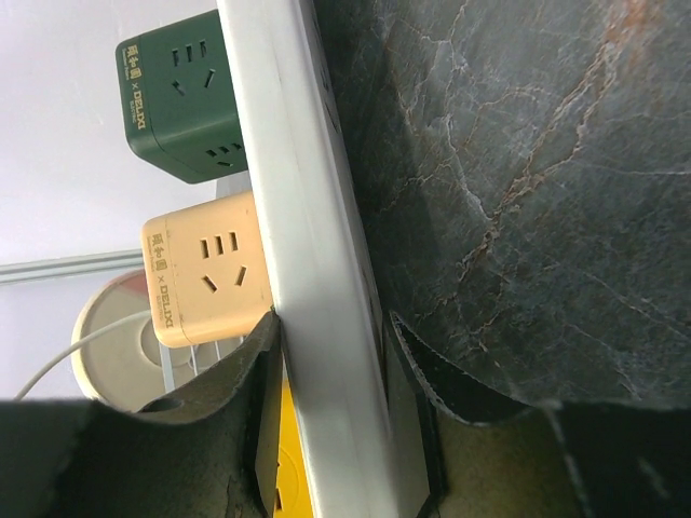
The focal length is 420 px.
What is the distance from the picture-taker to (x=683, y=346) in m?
0.084

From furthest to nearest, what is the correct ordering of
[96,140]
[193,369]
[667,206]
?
[96,140] → [193,369] → [667,206]

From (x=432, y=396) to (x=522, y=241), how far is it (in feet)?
0.209

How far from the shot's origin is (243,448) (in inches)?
2.83

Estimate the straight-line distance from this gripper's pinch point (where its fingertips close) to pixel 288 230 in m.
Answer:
0.036

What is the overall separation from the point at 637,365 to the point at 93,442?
104 millimetres

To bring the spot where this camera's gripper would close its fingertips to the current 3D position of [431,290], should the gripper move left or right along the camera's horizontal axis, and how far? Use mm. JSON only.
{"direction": "right", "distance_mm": 36}

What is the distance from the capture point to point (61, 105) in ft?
1.681

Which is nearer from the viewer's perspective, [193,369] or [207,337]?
[207,337]

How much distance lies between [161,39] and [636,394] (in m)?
0.213

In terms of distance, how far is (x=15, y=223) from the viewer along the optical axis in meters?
0.706

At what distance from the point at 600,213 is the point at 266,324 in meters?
0.091

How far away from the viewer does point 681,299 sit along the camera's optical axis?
0.083 metres

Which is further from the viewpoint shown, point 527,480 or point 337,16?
point 337,16

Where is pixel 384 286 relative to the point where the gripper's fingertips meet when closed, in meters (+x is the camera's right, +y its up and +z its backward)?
(0.021, 0.008, -0.052)

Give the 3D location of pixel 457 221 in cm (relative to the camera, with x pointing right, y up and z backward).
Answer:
(3.9, 1.3, -14.5)

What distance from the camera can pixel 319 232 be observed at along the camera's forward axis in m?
0.134

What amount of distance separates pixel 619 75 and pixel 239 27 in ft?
0.376

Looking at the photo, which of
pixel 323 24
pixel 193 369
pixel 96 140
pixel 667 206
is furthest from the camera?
pixel 96 140

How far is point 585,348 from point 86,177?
724mm

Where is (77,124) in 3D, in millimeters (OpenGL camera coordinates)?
(-348, 177, -545)

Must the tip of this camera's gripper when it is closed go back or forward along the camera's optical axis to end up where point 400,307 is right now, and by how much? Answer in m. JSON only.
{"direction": "forward", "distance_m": 0.041}

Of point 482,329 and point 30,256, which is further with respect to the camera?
point 30,256

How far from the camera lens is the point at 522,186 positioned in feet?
0.382

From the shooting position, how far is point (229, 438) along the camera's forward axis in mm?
63

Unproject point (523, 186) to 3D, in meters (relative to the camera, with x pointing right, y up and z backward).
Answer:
(0.050, 0.020, -0.116)

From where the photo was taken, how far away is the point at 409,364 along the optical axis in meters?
0.094
